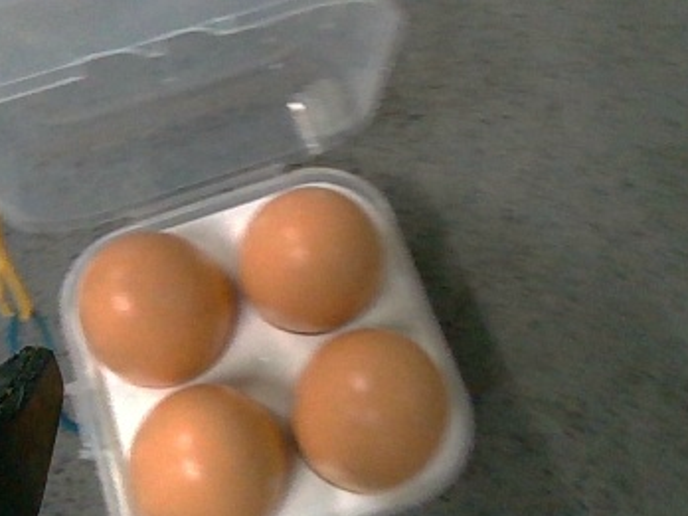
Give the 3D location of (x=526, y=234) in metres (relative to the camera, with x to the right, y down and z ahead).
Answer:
(0.062, -0.008, 0.271)

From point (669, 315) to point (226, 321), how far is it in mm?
150

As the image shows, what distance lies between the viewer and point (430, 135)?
0.925 ft

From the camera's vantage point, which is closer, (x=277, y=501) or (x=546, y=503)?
(x=277, y=501)

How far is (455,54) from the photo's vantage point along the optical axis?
0.292 metres

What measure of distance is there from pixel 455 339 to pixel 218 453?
10.7 cm

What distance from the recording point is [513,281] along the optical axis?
0.872ft

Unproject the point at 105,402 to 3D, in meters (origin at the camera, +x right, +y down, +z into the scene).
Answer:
(-0.058, 0.035, 0.191)

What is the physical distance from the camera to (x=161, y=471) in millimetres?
173

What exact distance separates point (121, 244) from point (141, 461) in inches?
2.05

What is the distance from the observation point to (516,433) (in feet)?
0.822

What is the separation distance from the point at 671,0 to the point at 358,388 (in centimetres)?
21.6

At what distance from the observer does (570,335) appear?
26.1 centimetres

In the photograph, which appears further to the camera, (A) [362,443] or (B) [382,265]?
(B) [382,265]

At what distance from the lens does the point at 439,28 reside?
0.295 meters

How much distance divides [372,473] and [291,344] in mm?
39

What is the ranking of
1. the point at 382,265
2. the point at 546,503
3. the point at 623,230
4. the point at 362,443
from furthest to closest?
1. the point at 623,230
2. the point at 546,503
3. the point at 382,265
4. the point at 362,443

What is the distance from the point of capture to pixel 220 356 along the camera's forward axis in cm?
20.0

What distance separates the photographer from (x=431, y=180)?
0.277 meters

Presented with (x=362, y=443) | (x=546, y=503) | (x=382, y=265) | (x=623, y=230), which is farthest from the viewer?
(x=623, y=230)

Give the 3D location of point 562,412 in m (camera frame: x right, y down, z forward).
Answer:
(0.068, 0.048, 0.253)

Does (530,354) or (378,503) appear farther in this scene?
(530,354)

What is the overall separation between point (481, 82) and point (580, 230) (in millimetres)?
65
